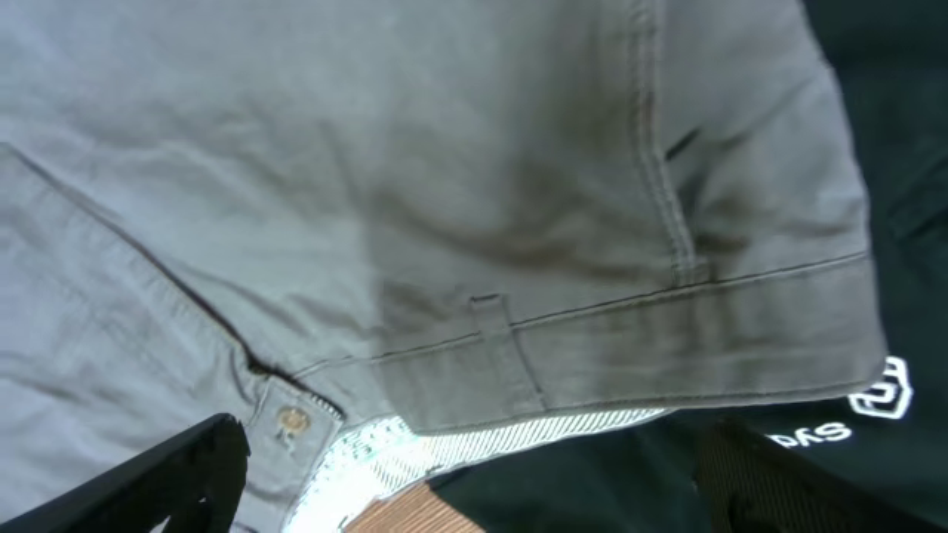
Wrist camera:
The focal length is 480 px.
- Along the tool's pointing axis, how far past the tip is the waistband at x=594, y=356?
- About 8.3 cm.
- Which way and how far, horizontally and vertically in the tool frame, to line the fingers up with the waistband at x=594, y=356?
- Right 4.8 cm; down 3.9 cm.
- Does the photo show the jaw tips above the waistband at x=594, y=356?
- No.
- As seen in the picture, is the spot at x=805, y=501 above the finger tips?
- No.
